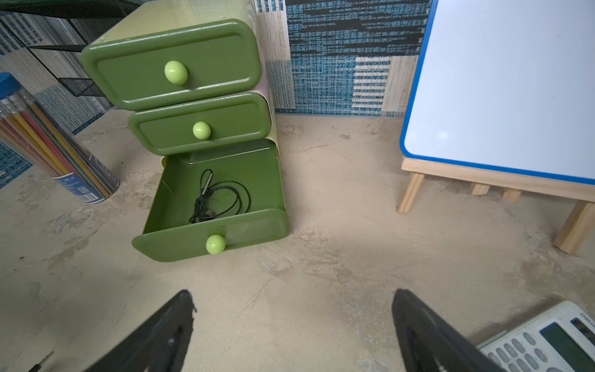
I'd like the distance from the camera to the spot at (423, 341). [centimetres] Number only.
7.6
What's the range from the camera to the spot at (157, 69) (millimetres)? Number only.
252
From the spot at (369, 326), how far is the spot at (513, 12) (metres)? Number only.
0.319
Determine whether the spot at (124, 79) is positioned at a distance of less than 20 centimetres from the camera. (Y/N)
N
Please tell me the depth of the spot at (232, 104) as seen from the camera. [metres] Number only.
0.296
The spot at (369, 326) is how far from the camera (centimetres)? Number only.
23.3
